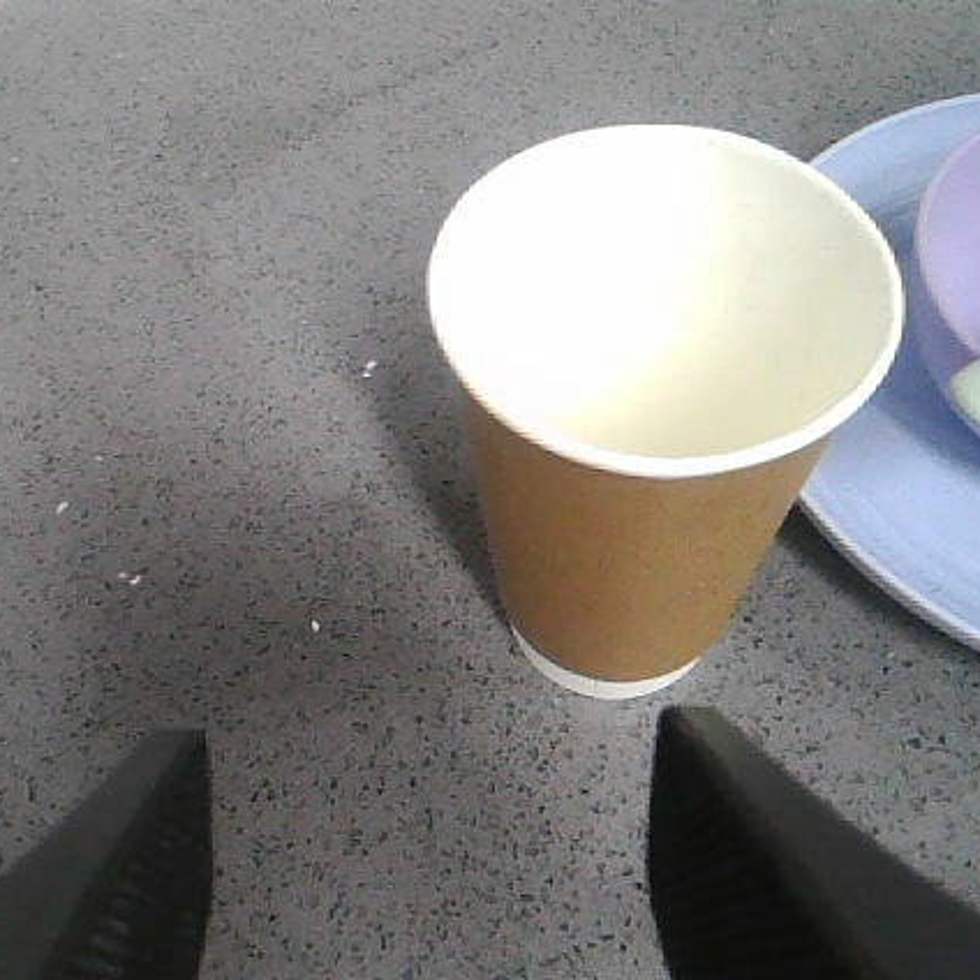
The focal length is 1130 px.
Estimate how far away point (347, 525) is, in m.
0.344
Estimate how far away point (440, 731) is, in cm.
30.6
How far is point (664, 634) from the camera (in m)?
0.265
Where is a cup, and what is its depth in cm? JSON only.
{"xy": [664, 301], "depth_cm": 25.8}
